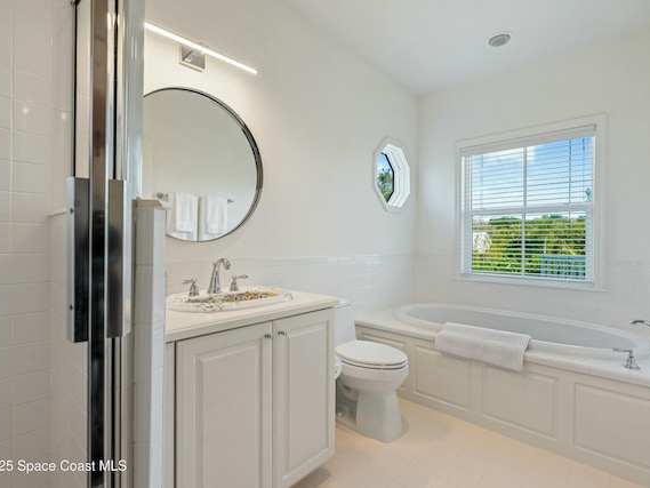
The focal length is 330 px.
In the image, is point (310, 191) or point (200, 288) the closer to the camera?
point (200, 288)

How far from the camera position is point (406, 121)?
330cm

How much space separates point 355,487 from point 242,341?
102 cm

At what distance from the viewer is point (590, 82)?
2.52m

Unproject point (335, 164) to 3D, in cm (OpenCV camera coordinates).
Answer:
(8, -62, 253)

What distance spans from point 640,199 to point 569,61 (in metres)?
1.24

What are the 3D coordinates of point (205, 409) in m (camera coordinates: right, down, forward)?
(-0.42, 0.58, 1.17)

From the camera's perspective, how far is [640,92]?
7.62 feet

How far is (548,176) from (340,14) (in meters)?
2.15

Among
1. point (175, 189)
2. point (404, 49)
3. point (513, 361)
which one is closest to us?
point (175, 189)

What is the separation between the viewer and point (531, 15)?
7.12 ft

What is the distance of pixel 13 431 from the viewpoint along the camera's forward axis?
1.11 metres

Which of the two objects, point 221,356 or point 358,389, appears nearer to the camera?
point 221,356

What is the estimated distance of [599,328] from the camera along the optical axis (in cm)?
239

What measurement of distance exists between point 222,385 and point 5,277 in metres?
0.79

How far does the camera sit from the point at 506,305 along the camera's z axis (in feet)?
9.58

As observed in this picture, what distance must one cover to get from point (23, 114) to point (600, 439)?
2.98m

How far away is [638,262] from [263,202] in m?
2.75

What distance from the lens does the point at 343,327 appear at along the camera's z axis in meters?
2.55

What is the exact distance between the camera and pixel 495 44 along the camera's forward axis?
251 cm

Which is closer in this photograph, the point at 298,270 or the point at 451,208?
the point at 298,270

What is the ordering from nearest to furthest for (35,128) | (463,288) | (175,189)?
(35,128)
(175,189)
(463,288)

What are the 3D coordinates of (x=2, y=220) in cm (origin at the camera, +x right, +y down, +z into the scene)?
(-104, -8, 110)
